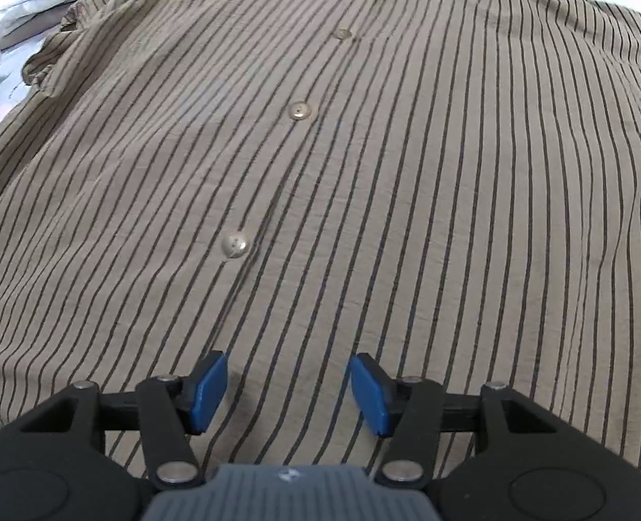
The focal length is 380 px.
From this vantage point, how far off is the spot at pixel (137, 123), in cm? Format: JSON -> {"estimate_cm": 25.2}
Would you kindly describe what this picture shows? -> A brownish-grey shirt with dark stripes and a row of buttons is spread out in front of a black gripper with blue fingertips.
Identify whichever of the spot at pixel (486, 261) and the spot at pixel (368, 93) lies farther from the camera. Format: JSON -> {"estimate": "spot at pixel (368, 93)"}
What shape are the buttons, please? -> Small and round
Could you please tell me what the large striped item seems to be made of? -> It seems to be made of soft woven fabric.
Between the brown striped button shirt at (349, 155) and the spot at pixel (442, 58), which is nearer the lens? Format: JSON -> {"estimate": "brown striped button shirt at (349, 155)"}
